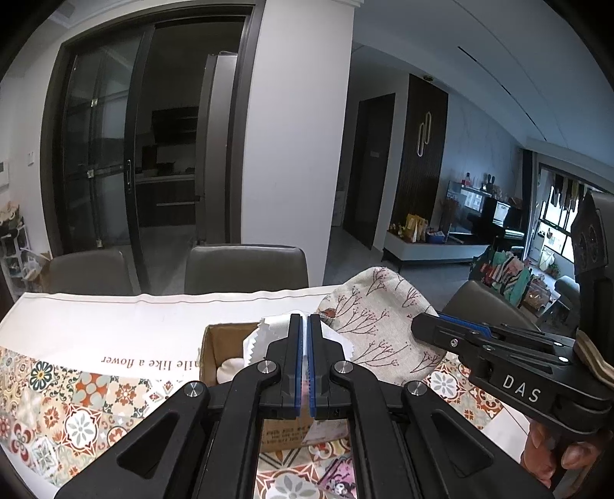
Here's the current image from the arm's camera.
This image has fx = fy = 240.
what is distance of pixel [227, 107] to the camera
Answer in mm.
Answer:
About 1123mm
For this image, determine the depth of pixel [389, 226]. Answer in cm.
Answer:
About 256.0cm
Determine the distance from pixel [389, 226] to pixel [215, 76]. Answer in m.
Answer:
About 2.267m
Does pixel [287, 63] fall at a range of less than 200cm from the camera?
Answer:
Yes
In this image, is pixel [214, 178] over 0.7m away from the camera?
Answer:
Yes
